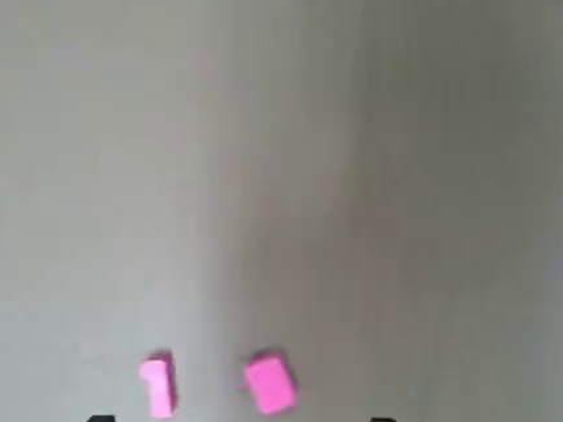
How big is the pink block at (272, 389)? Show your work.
Actual size: about 3.6 cm
Endpoints: (258, 357), (282, 410)
Size in the image = sqrt((282 - 258)^2 + (410 - 357)^2) = 58 px
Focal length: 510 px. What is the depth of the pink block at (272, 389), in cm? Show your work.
Depth = focal length * actual size / size in the image = 510 * 3.6 / 58 = 31.7 cm
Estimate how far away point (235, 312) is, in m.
0.325
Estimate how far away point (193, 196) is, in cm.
31.7
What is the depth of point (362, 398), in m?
0.329
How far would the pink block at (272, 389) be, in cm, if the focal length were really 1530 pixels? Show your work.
Depth = focal length * actual size / size in the image = 1530 * 3.6 / 58 = 95.0 cm
